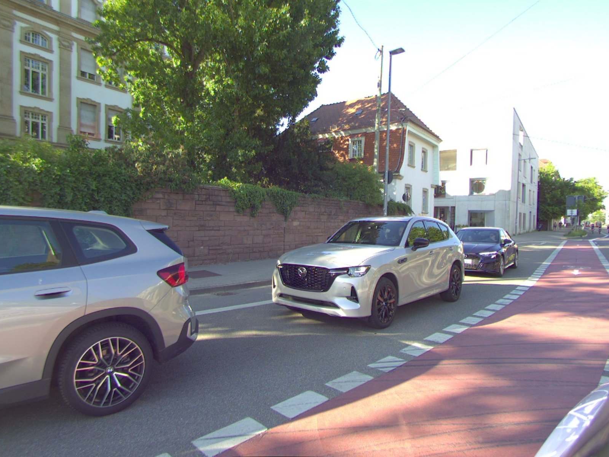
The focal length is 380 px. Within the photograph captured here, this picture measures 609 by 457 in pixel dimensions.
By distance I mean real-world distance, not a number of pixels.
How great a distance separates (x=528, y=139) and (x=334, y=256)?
55701mm

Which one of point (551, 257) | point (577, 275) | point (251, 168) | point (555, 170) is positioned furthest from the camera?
point (555, 170)

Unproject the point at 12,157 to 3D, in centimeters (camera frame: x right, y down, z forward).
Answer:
(-684, -159, 837)

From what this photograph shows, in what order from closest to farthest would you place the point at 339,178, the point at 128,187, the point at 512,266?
the point at 128,187
the point at 512,266
the point at 339,178

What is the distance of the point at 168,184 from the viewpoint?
1043 centimetres

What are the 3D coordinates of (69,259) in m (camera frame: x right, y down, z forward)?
(-1.83, 0.23, 2.83)

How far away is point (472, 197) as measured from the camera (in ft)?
147

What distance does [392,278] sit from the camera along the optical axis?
5917mm

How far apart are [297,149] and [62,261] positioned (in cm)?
1621

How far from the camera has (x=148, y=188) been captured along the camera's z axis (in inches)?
397

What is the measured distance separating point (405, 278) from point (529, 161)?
5640 cm

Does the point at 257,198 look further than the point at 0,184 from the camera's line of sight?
Yes

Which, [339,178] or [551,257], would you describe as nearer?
[551,257]

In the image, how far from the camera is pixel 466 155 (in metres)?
45.2

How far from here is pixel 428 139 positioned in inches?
1219

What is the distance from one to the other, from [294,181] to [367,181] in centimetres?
396

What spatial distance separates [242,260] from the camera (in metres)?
12.5

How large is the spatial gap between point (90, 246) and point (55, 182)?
6590mm

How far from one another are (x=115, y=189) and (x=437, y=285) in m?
7.71

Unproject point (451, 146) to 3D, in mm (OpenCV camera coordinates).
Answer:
(17451, -9364, 46200)

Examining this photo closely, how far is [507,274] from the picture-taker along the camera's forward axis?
11575 millimetres

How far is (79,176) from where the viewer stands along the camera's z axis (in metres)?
8.73

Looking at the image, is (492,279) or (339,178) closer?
(492,279)
